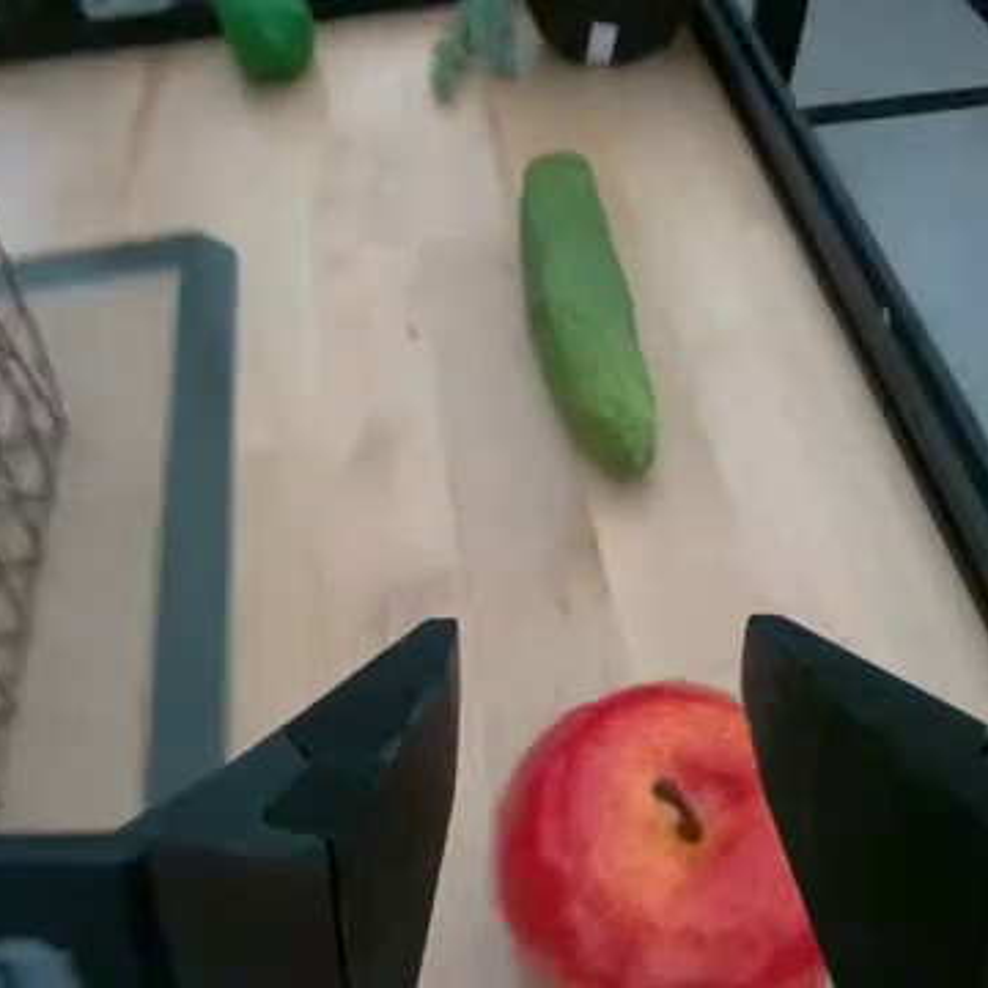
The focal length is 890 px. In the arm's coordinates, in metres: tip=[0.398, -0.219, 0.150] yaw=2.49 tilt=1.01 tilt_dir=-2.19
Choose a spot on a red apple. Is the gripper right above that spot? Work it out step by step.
Red apple: at (649, 890)
Spot straight below the gripper: (589, 847)
Offset right in the image ≈ 0.010 m
Offset up in the image ≈ -0.009 m
Image right, in the arm's axes = (cos(yaw), sin(yaw)) = (cos(2.49), sin(2.49)) = (-0.795, 0.606)
Image up, in the arm's axes = (-sin(yaw), cos(yaw)) = (-0.606, -0.795)
Move = offset right · image right + offset up · image up = 0.010 · (-0.795, 0.606) + (-0.009) · (-0.606, -0.795) = (-0.002, 0.013) m
Goal = tip + move = (0.398, -0.219) + (-0.002, 0.013) = (0.396, -0.206) m
Distance to move = √((-0.002)² + 0.013²) = 0.013 m
Lined up (within 0.02 m)? 0.013 < 0.02, so yes
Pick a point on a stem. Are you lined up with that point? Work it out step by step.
Stem: at (665, 791)
Spot straight below the gripper: (589, 847)
Offset right in the image ≈ 0.016 m
Offset up in the image ≈ 0.011 m
Image right, in the arm's axes = (cos(yaw), sin(yaw)) = (cos(2.49), sin(2.49)) = (-0.795, 0.606)
Image up, in the arm's axes = (-sin(yaw), cos(yaw)) = (-0.606, -0.795)
Move = offset right · image right + offset up · image up = 0.016 · (-0.795, 0.606) + 0.011 · (-0.606, -0.795) = (-0.019, 0.001) m
Goal = tip + move = (0.398, -0.219) + (-0.019, 0.001) = (0.379, -0.218) m
Distance to move = √((-0.019)² + 0.001²) = 0.019 m
Lined up (within 0.02 m)? 0.019 < 0.02, so yes
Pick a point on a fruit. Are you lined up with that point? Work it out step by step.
Fruit: at (574, 284)
Spot straight below the gripper: (589, 847)
Offset right in the image ≈ 0.005 m
Offset up in the image ≈ 0.209 m
Image right, in the arm's axes = (cos(yaw), sin(yaw)) = (cos(2.49), sin(2.49)) = (-0.795, 0.606)
Image up, in the arm's axes = (-sin(yaw), cos(yaw)) = (-0.606, -0.795)
Move = offset right · image right + offset up · image up = 0.005 · (-0.795, 0.606) + 0.209 · (-0.606, -0.795) = (-0.131, -0.163) m
Goal = tip + move = (0.398, -0.219) + (-0.131, -0.163) = (0.267, -0.382) m
Distance to move = √((-0.131)² + (-0.163)²) = 0.209 m
Lined up (within 0.02 m)? 0.209 ≥ 0.02, so no
